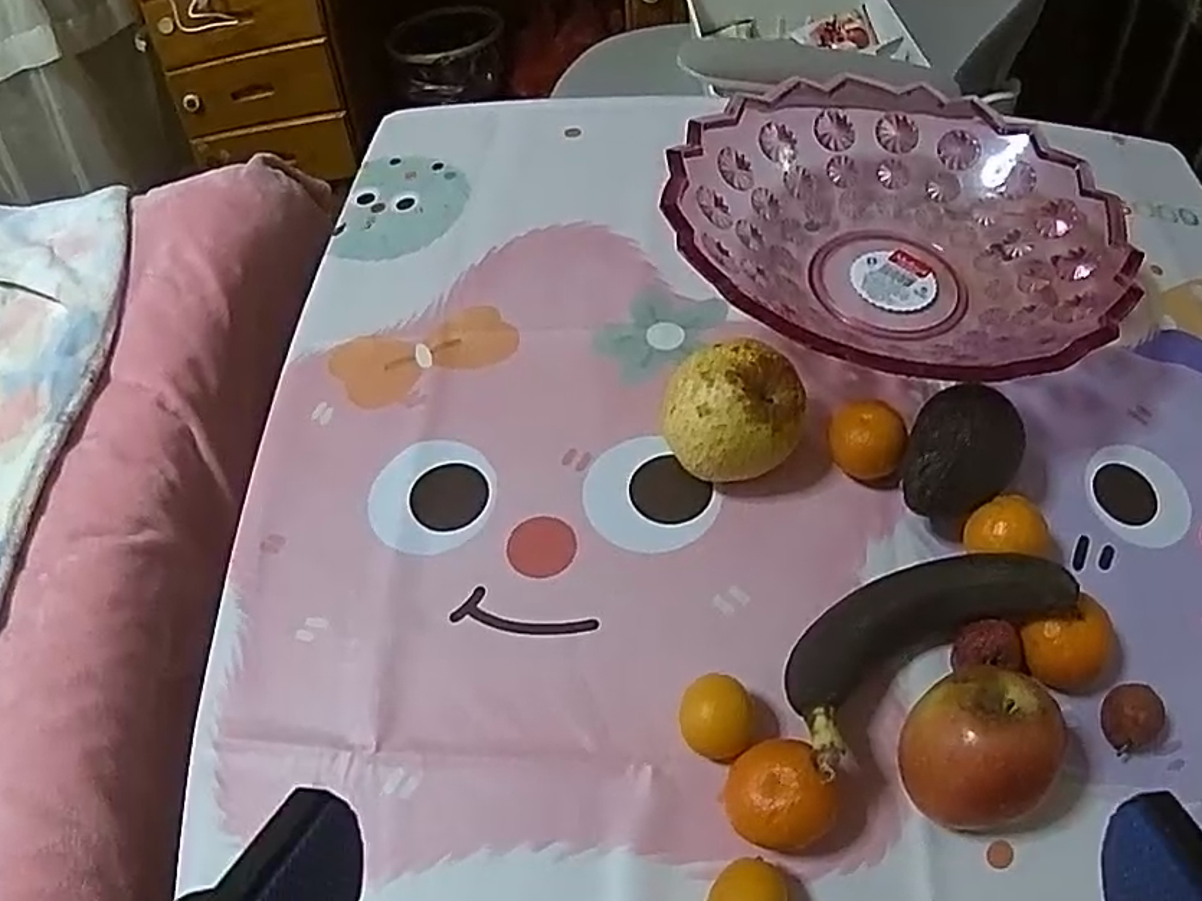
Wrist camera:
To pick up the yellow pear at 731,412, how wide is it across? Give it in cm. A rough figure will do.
7 centimeters
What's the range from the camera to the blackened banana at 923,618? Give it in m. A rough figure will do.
0.38 meters
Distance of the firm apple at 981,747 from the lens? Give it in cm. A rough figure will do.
32 centimeters
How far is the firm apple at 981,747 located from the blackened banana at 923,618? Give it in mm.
74 millimeters
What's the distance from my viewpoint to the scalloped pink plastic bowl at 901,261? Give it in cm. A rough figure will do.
53 centimeters
